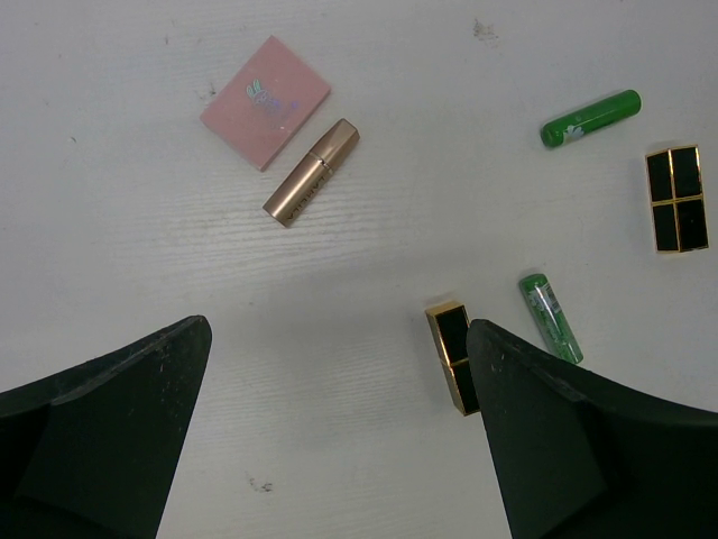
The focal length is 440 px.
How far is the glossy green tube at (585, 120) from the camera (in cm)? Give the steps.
Physical size ≈ 7.2 cm
Edge pixels: (542, 139), (639, 98)
Size in the image = √((639 - 542)² + (139 - 98)²) = 105 px
Depth = focal length × physical size / size in the image = 440 × 7.2 / 105 = 30.2 cm
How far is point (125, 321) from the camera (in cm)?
29.3
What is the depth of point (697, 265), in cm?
32.8
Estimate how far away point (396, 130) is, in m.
0.303
